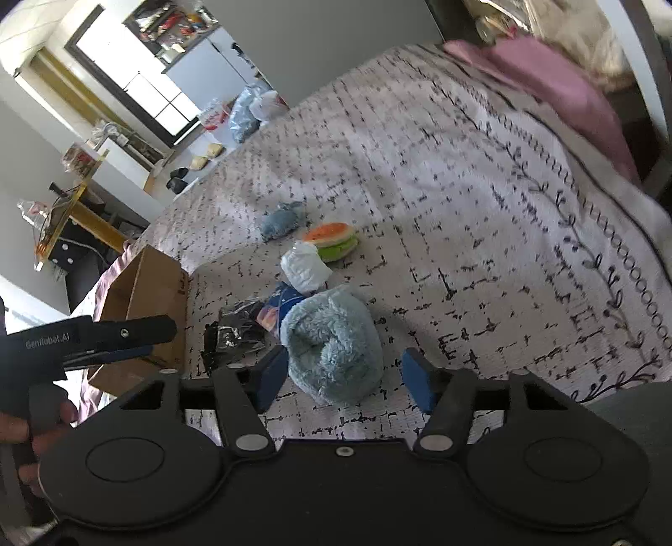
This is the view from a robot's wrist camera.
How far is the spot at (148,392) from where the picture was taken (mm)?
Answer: The camera is 74 mm from the spot at (148,392).
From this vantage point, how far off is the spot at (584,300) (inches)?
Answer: That's 8 in.
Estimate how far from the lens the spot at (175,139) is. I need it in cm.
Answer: I'd estimate 286 cm.
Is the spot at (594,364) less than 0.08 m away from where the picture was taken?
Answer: no
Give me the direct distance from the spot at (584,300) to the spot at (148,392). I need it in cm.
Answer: approx 28 cm
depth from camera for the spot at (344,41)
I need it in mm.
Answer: 1224 mm.
